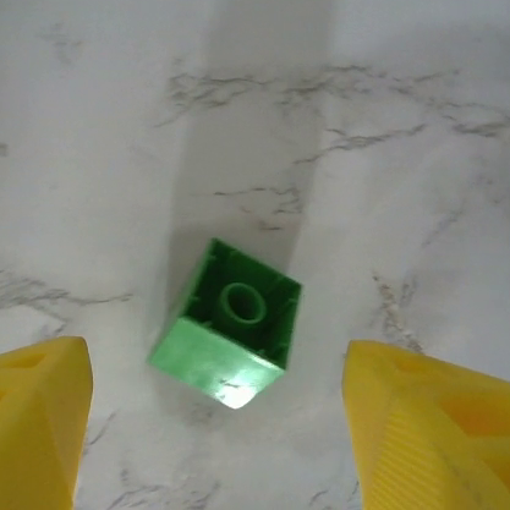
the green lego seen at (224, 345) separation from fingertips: 2.7 centimetres
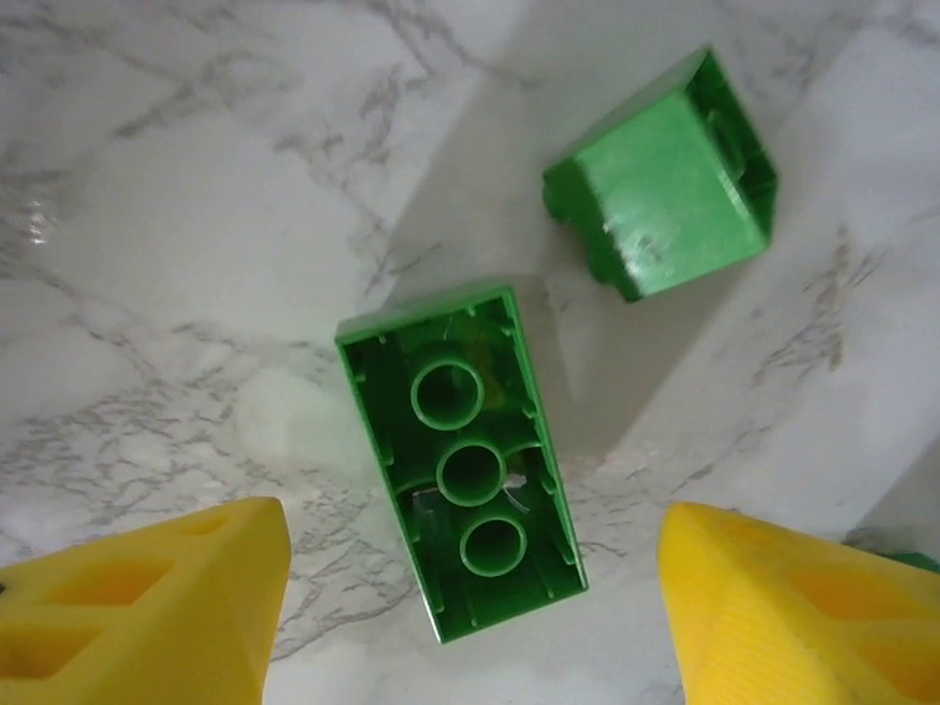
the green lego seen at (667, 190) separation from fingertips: 6.6 centimetres
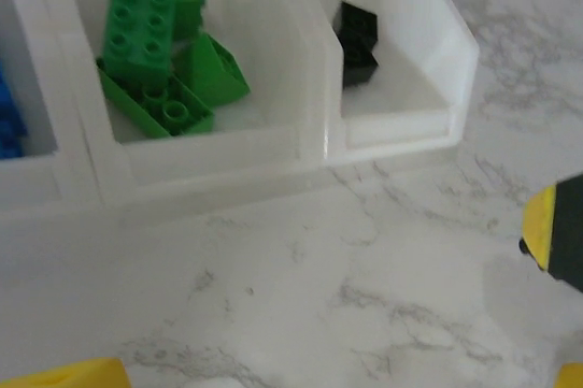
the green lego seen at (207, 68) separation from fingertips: 22.4 centimetres
